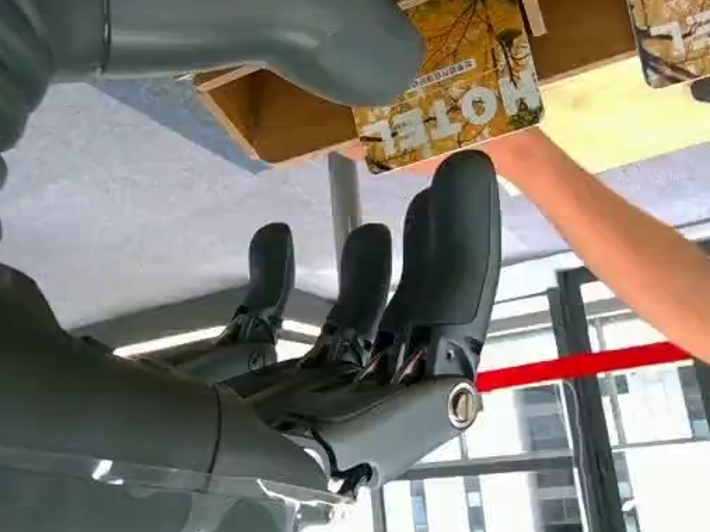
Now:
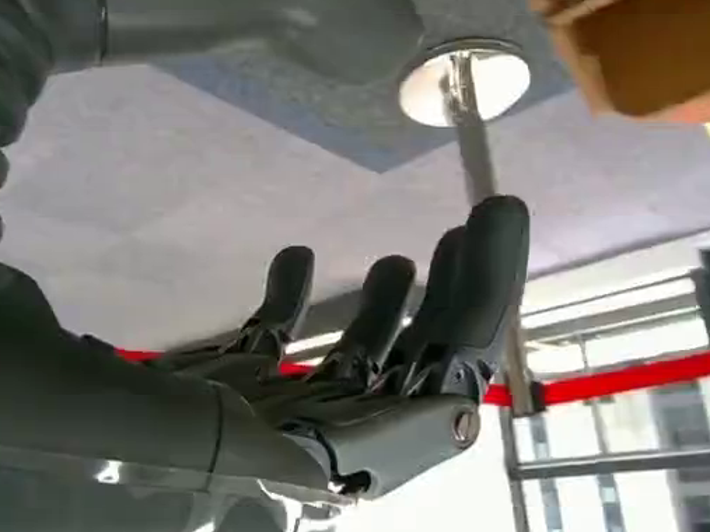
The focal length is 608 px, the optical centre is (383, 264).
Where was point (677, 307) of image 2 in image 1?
[532, 323]
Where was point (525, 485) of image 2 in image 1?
[389, 490]
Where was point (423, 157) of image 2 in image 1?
[302, 168]
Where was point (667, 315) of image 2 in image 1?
[524, 330]
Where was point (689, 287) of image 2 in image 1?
[544, 305]
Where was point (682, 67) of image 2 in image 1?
[303, 133]
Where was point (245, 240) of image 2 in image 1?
[118, 239]
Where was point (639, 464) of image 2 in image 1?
[499, 469]
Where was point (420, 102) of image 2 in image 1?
hidden
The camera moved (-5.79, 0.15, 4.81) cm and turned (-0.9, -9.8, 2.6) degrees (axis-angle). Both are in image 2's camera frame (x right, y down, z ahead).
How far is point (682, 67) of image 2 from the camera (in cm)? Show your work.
Same point in image 1: (303, 133)
Lens distortion: small
With the camera's turn undone = (303, 133) rotated by (0.9, 9.8, -2.6) degrees = (401, 126)
Parallax in x = 401 − 682 = -281 px
Pixels from centre = 401 − 383 = 18 px
Depth = (focal length × move right − pixels from centre × move ahead) ÷ parallax = (608 × (-5.79) − 18 × 4.81) ÷ (-281) = (-3520.32 − 86.58) ÷ (-281) = -3606.9 ÷ (-281) = 12.8 cm
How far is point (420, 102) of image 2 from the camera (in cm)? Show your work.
Same point in image 1: hidden, so can't triangulate
Depth by eye ≈ 138.4 cm
